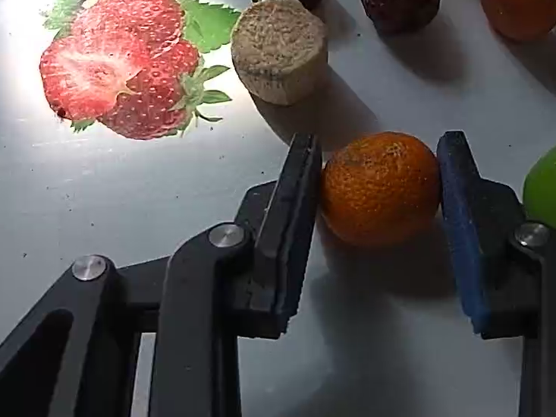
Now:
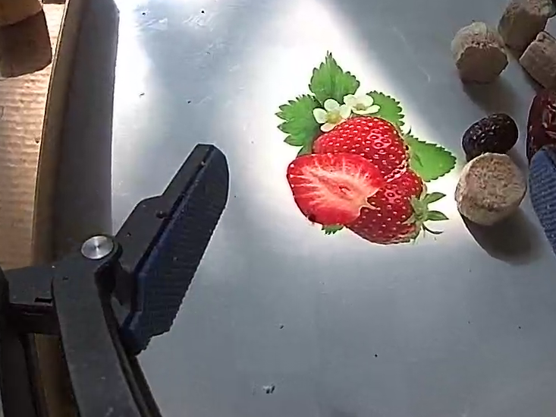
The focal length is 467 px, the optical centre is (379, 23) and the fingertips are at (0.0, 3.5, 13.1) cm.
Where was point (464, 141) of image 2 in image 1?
out of view
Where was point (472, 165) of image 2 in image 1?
[244, 17]
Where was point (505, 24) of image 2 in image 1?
out of view
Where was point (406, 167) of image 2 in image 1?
[179, 37]
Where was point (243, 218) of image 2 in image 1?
out of view
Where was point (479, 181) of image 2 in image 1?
[252, 38]
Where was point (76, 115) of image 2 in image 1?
out of view
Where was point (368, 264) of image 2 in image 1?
[118, 168]
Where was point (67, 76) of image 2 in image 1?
out of view
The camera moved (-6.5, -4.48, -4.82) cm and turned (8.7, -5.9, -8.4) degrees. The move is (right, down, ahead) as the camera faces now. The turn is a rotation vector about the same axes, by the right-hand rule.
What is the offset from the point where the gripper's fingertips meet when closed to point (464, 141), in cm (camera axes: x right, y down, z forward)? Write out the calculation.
In image 1: out of view, so can't triangulate
Depth by eye ~ 20.4 cm
Right of the camera ~ 3.9 cm
Down from the camera ~ 5.3 cm
Offset = (right, down, depth) - fingertips = (3.9, 5.3, 20.4) - (0.0, 3.5, 13.1) = (3.9, 1.8, 7.3) cm
Is that point where the fingertips would close? no
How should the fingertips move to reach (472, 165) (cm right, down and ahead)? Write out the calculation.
In image 1: (244, 17)
Lens distortion: small
With the camera's turn undone = (244, 17) rotated by (-8.7, 5.9, 8.4) degrees = (291, 71)
Disparity in x = 291 - 472 = -181 px
Pixels from centre = 291 - 379 = -88 px
Depth = (focal length * move right - pixels from centre * move ahead) / disparity = (467 * (-6.5) - (-88) * (-4.82)) / (-181) = (-3035.5 - 424.16) / (-181) = -3459.66 / (-181) = 19.1 cm
Right of the camera ~ 4.0 cm
Down from the camera ~ 6.1 cm
Offset = (right, down, depth) - fingertips = (4.0, 6.1, 19.1) - (0.0, 3.5, 13.1) = (4.0, 2.6, 6.0) cm
Is that point where the fingertips would close? no
